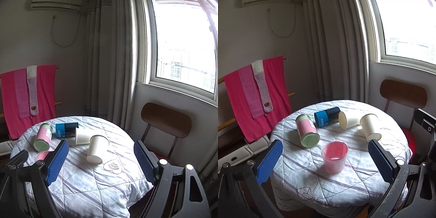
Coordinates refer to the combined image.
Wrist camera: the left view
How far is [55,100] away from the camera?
4.480 ft

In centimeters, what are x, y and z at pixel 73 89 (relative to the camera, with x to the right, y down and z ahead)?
(-54.6, -30.5, 151.6)

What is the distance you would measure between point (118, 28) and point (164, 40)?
47.2cm

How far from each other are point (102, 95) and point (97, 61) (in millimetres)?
444

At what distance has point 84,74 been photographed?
1537 millimetres

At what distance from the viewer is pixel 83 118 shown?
63.4cm

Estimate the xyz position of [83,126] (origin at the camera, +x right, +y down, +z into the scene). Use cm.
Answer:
(-13.6, 9.2, 53.6)

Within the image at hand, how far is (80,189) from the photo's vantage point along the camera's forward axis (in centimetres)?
20.3

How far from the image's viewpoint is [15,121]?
81.1cm

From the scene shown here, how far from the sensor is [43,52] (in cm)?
107.1

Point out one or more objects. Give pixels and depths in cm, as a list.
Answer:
- wooden chair (166, 122): 69.2 cm
- white cutout (113, 166): 30.0 cm

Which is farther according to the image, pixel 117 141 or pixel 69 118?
pixel 69 118

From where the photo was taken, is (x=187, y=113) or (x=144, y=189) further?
(x=187, y=113)

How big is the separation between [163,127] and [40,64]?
1599 mm

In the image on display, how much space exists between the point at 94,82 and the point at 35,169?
128.9 cm

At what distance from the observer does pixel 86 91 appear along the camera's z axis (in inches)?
59.34

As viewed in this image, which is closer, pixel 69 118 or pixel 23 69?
pixel 69 118

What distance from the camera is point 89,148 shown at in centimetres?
31.9
